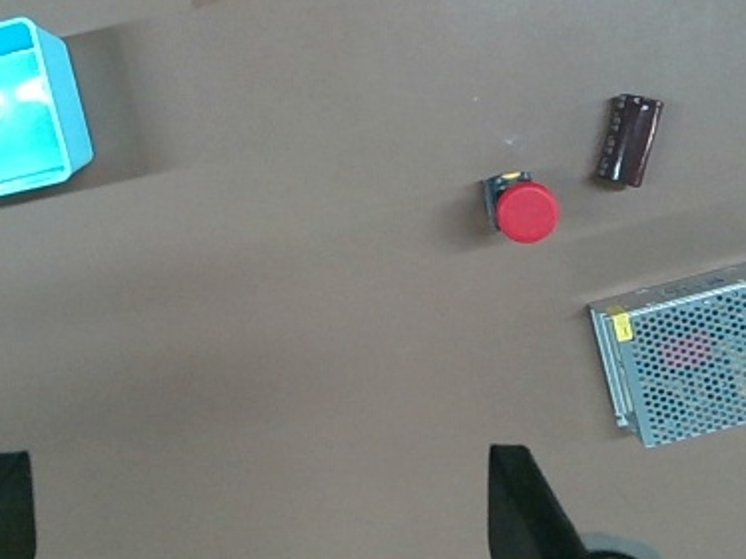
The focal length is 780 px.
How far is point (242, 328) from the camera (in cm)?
57.8
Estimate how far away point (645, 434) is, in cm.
53.9
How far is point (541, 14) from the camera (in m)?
0.546
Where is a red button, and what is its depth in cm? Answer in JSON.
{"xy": [527, 214], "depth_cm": 48.6}
